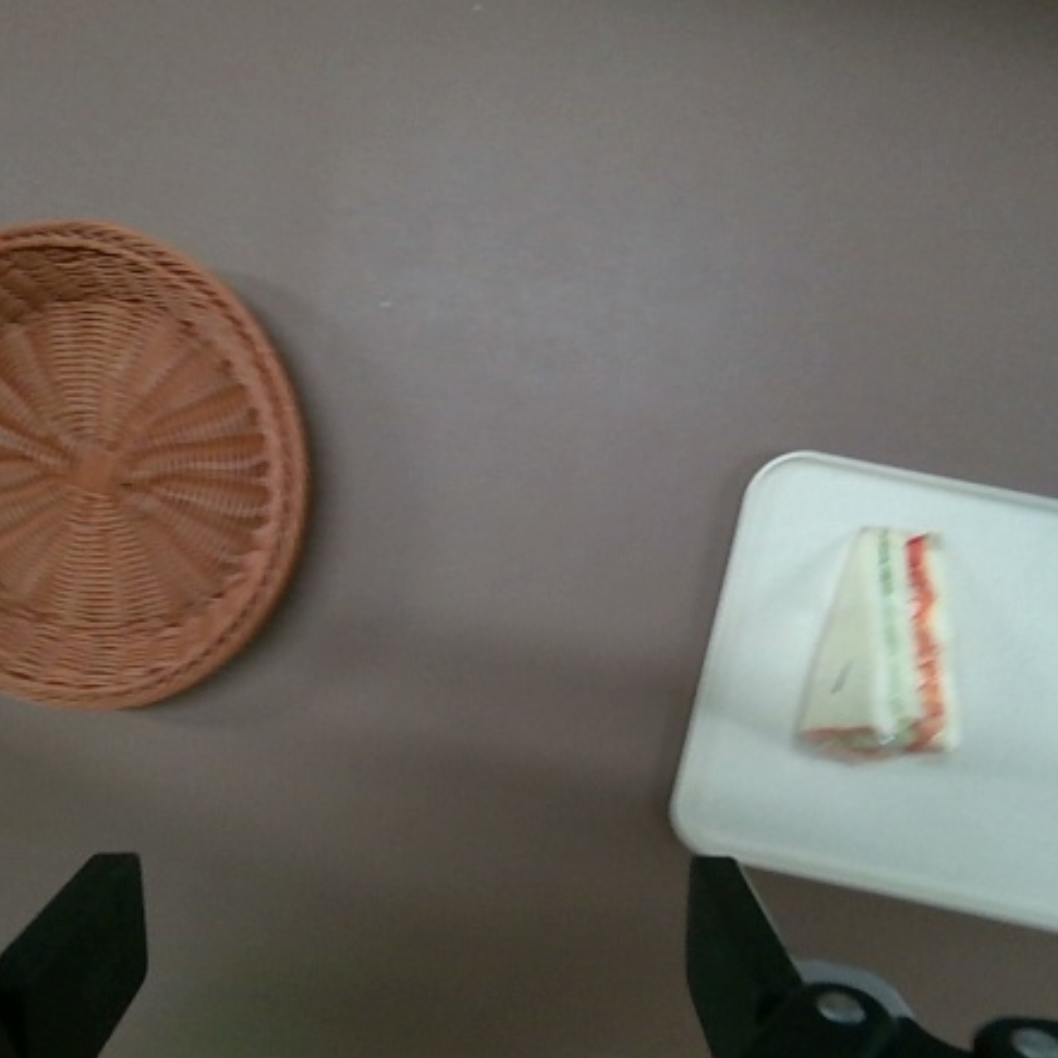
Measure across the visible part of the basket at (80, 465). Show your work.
Actual span ≈ 28.9 cm
Edges: (77, 223), (77, 707)
Span in pixels = 707 - 223 = 484 px
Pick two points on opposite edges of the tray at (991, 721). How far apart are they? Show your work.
Actual span ≈ 26.5 cm
Edges: (954, 908), (1036, 499)
Span in pixels = sqrt((1036 - 954)^2 + (908 - 499)^2) = 417 px
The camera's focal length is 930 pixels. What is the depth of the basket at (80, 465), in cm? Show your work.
Depth = focal length * actual span / span in pixels = 930 * 28.9 / 484 = 55.5 cm
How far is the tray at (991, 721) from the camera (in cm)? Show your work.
Depth = focal length * actual span / span in pixels = 930 * 26.5 / 417 = 59.1 cm
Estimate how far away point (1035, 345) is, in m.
0.550
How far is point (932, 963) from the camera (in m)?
0.604
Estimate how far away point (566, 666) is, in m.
0.601
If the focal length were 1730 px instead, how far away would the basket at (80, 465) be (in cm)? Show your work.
Depth = focal length * actual span / span in pixels = 1730 * 28.9 / 484 = 103.3 cm
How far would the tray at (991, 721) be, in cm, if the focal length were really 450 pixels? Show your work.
Depth = focal length * actual span / span in pixels = 450 * 26.5 / 417 = 28.6 cm
